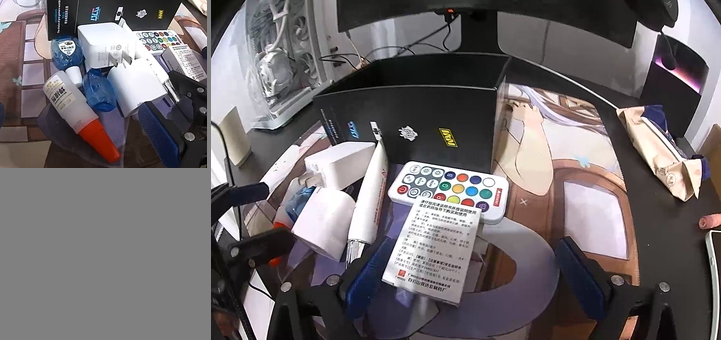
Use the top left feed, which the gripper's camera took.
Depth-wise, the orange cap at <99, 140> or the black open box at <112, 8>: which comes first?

orange cap

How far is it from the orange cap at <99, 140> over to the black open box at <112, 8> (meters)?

0.129

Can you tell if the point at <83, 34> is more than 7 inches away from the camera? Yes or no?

No.

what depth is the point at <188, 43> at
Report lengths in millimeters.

227

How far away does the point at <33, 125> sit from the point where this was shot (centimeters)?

11.9

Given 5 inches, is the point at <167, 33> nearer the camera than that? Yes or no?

No.

